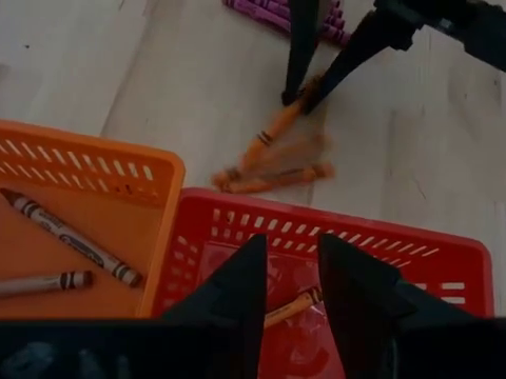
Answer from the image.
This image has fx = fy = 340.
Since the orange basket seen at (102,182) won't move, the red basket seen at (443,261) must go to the left in the image to meet it.
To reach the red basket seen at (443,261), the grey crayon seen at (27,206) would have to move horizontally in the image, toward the right.
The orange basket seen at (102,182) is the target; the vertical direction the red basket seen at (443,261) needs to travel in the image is up.
